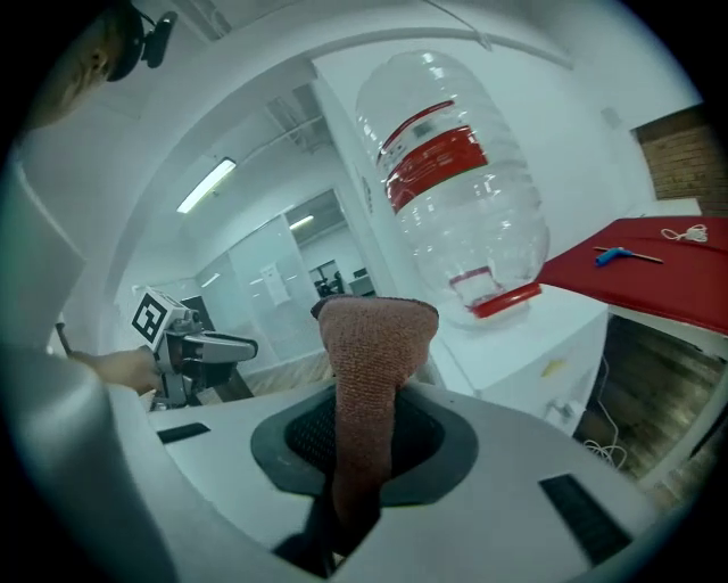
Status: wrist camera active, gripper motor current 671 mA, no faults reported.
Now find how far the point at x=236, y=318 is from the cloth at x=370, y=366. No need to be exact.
approximately 3.6 m

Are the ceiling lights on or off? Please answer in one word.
On

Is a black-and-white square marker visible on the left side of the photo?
Yes, it is visible.

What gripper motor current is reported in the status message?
671 mA

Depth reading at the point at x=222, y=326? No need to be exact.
approximately 2.7 m

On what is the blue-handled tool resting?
The blue-handled tool is resting on a red surface.

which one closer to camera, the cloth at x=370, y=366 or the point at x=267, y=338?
the cloth at x=370, y=366

